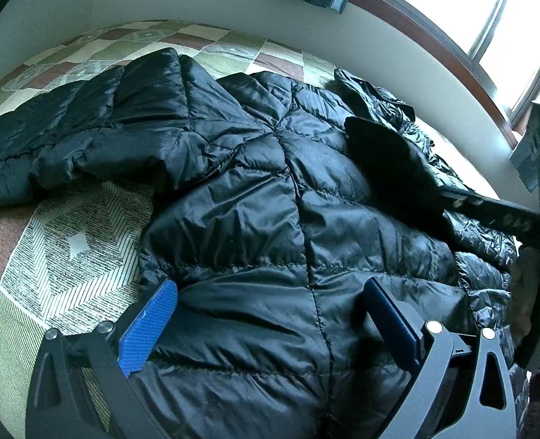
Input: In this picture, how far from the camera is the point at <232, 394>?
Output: 7.3 cm
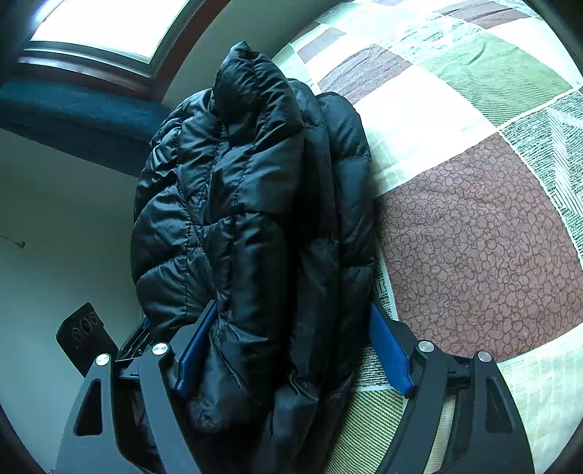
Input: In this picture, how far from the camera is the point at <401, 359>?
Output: 7.1 cm
